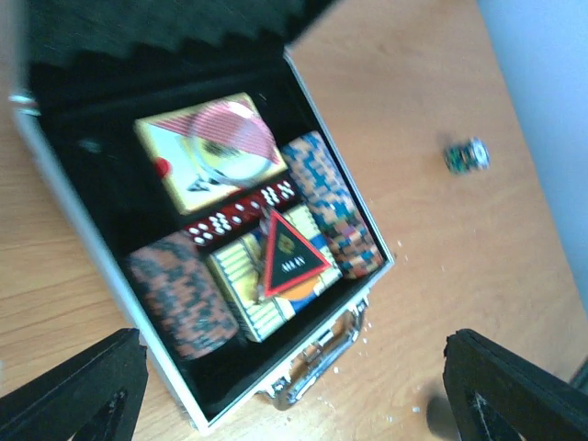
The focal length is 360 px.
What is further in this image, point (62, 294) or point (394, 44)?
point (394, 44)

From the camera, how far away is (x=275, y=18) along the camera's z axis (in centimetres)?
26.5

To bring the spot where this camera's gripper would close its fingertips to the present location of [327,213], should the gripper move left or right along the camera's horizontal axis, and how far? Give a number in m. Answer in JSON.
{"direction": "right", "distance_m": 0.028}

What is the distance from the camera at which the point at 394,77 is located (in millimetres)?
452

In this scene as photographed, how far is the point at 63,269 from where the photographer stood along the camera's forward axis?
209 millimetres

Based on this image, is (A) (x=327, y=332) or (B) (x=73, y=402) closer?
(B) (x=73, y=402)

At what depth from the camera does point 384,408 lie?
0.32 metres

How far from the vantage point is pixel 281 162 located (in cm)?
28.1

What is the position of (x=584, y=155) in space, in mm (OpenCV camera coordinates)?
(519, -116, 629)

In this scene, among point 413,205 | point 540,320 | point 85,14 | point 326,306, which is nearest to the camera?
point 85,14

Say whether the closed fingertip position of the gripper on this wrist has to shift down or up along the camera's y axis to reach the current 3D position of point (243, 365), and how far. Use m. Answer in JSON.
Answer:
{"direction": "down", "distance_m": 0.056}

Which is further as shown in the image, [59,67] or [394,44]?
[394,44]

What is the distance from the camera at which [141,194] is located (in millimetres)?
230

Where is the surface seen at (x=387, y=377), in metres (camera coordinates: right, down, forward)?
(0.088, 0.143, 0.329)

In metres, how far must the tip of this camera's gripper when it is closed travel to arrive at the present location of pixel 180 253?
0.13

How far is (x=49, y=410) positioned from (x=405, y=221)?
1.236 ft

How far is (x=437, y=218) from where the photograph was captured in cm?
43.3

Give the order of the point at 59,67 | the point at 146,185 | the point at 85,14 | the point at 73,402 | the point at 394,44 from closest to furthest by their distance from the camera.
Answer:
the point at 73,402 → the point at 85,14 → the point at 59,67 → the point at 146,185 → the point at 394,44

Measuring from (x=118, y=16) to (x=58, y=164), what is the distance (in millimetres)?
84

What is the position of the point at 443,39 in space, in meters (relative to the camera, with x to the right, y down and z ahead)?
(0.237, -0.284, 0.554)

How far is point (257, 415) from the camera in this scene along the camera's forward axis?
252 mm

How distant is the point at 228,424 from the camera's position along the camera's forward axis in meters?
0.24

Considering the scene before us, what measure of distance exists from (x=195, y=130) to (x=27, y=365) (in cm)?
16.5

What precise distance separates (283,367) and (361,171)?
0.22m

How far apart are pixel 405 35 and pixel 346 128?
0.22m

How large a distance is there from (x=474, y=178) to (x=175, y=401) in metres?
0.47

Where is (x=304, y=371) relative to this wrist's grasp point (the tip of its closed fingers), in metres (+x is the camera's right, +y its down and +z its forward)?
(0.009, 0.082, 0.185)
